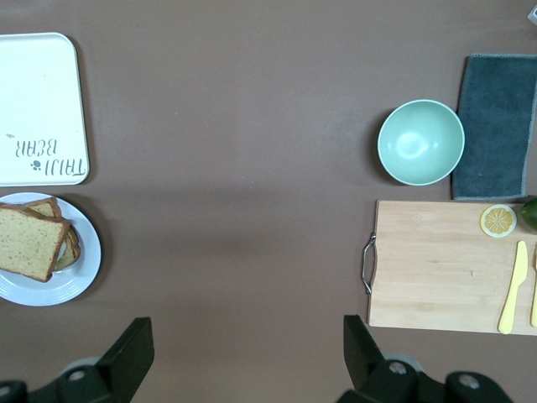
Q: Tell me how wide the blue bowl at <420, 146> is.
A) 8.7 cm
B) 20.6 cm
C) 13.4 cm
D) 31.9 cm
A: C)
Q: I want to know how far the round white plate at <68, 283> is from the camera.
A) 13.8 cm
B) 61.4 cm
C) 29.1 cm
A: B)
